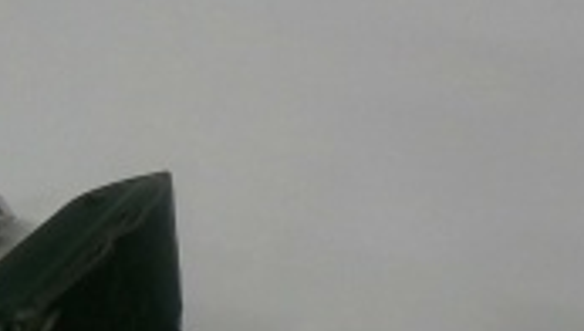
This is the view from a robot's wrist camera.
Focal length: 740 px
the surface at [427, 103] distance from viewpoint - 204 mm.
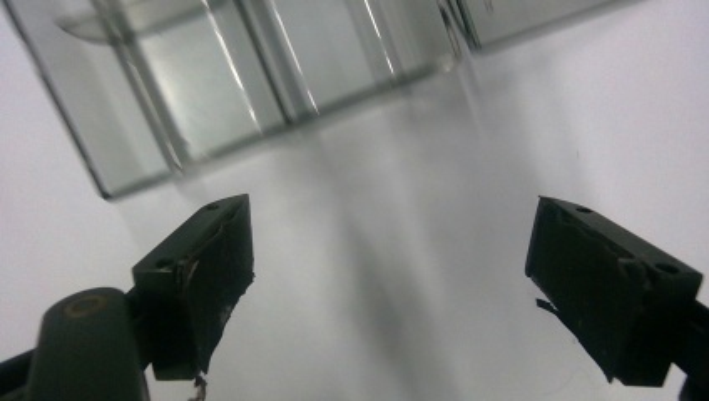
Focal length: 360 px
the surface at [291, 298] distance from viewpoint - 168 mm.
